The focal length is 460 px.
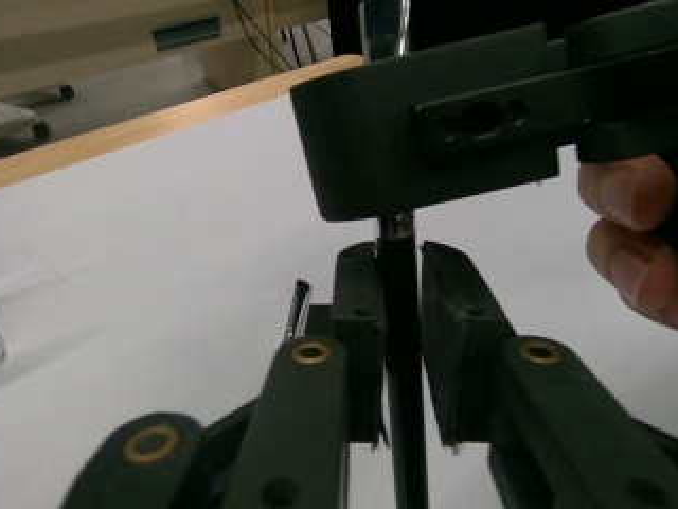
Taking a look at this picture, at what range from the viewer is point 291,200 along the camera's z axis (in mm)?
346

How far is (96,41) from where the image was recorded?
1272 mm

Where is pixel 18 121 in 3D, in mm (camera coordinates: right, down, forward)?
(-1083, -448, 1574)

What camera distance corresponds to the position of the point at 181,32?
1406 mm

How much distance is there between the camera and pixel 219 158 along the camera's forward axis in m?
0.391

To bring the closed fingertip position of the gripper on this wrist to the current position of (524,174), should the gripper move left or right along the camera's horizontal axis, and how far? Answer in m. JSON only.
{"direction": "right", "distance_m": 0.018}

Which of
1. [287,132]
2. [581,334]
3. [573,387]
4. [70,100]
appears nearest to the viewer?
[573,387]

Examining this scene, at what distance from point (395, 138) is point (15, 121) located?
1.905 meters

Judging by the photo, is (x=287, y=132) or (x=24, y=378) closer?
(x=24, y=378)

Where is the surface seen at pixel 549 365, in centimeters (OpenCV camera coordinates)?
(3.1, 1.6, 6.7)

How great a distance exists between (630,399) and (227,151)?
13.31 inches

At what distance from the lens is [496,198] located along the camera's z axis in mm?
343

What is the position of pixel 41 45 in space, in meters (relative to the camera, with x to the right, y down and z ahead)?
(-0.765, -0.537, 1.197)

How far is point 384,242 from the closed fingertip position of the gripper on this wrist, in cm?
2.5

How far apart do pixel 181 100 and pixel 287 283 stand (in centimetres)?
183.6

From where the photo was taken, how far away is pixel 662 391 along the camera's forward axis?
219mm

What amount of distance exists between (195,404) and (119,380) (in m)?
0.044

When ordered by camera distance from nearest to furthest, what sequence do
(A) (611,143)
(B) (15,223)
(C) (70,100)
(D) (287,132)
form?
(A) (611,143), (B) (15,223), (D) (287,132), (C) (70,100)

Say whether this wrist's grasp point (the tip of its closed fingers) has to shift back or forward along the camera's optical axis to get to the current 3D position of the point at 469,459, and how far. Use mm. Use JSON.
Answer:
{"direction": "forward", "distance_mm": 87}

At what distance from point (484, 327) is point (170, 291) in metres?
0.239

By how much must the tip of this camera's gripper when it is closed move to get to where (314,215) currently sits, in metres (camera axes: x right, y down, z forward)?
(-0.030, -0.036, 0.220)

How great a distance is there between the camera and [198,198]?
13.75 inches

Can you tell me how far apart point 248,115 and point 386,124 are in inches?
16.00

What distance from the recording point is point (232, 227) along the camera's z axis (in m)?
0.323

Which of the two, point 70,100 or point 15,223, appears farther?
point 70,100

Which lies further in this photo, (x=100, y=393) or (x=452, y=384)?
(x=100, y=393)

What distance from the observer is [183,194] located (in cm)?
35.4
